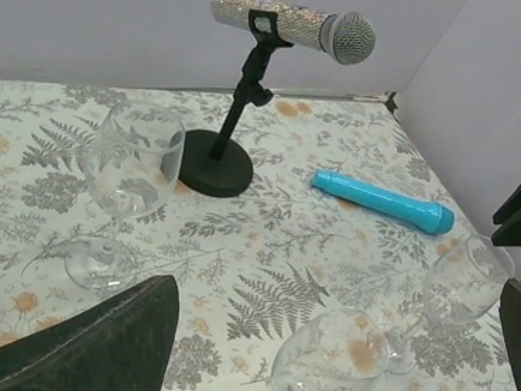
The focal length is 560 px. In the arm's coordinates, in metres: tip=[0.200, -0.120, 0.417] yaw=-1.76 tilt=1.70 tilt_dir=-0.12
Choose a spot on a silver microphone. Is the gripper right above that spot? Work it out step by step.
Silver microphone: pixel (345, 35)
Spot straight below the gripper: below the image
Gap right in the image ≈ 0.053 m
Gap up in the image ≈ 0.418 m
Image right, in the arm's axes = (cos(yaw), sin(yaw)) = (cos(-1.76), sin(-1.76)) = (-0.188, -0.982)
Image up, in the arm's axes = (-sin(yaw), cos(yaw)) = (0.982, -0.188)
Move = gap right × image right + gap up × image up = 0.053 × (-0.188, -0.982) + 0.418 × (0.982, -0.188) = (0.401, -0.131) m
New position = tip + move = (0.200, -0.120) + (0.401, -0.131) = (0.601, -0.251) m
Distance to move = √(0.401² + (-0.131)²) = 0.422 m
Lined up (within 0.02 m)? 0.422 ≥ 0.02, so no
